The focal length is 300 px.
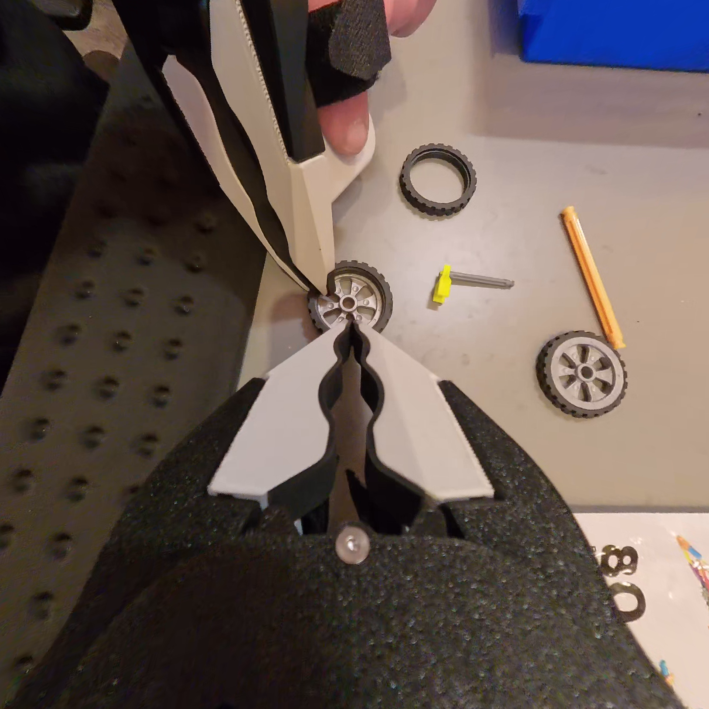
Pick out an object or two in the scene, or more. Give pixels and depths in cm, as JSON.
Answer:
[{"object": "blue box", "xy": [613, 34], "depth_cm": 18.1}, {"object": "orange rod", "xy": [592, 278], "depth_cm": 16.7}, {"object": "yellow-headed grey pin", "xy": [475, 279], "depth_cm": 16.7}, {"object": "black perforated board", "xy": [115, 307], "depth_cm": 14.0}, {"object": "loose tyre", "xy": [437, 180], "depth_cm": 18.1}, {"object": "grey-spoked wheel", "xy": [353, 303], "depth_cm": 16.2}]

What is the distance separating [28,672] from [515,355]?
24.9cm

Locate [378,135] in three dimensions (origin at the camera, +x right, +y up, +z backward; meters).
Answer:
(0.015, 0.137, -0.186)

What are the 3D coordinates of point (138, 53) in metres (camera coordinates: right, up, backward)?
(-0.085, 0.119, -0.118)

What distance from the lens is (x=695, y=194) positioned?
18.5 cm

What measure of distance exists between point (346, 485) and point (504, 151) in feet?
0.720

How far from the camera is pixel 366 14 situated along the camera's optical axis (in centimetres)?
8.5

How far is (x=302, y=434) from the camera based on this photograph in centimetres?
7.6

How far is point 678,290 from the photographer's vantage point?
173mm

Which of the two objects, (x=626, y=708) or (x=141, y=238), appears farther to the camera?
(x=141, y=238)

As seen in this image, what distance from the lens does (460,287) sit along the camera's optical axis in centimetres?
17.0

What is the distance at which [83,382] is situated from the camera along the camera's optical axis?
0.133 m

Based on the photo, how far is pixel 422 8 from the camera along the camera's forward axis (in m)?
0.110

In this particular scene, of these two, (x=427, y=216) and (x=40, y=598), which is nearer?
(x=40, y=598)

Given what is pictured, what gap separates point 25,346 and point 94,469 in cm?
6.5

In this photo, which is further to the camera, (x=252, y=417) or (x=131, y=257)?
(x=131, y=257)

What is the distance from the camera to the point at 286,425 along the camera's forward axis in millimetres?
79

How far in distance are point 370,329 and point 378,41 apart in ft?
0.302
